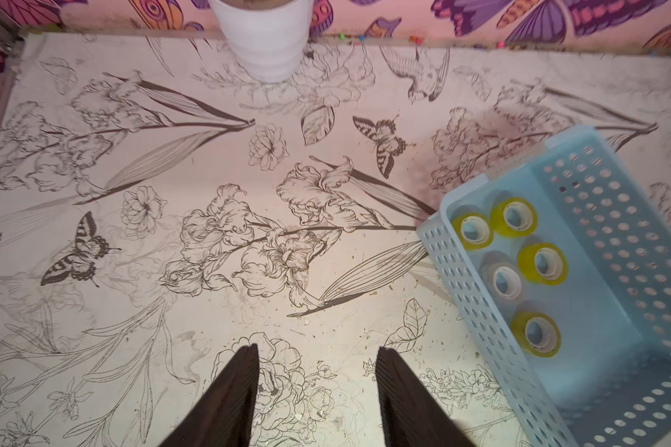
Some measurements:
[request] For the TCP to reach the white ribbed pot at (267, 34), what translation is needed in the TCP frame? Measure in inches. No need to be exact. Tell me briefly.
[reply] Estimate: 2 inches left, 5 inches up and 11 inches forward.
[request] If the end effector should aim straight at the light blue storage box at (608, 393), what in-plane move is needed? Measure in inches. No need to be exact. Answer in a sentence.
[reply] It needs 13 inches right and 8 inches down.
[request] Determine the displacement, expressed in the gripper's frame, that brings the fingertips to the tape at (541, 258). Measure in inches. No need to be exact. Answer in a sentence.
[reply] In the tool frame, the offset from the fingertips to the tape at (541, 258) is 11 inches right, 4 inches down and 8 inches forward.
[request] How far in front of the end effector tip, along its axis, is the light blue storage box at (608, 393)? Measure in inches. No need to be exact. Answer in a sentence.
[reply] It's 4 inches.
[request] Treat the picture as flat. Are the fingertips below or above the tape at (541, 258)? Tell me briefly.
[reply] The fingertips appear below the tape at (541, 258) in the picture.
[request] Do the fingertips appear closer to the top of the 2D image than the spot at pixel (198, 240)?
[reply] No.
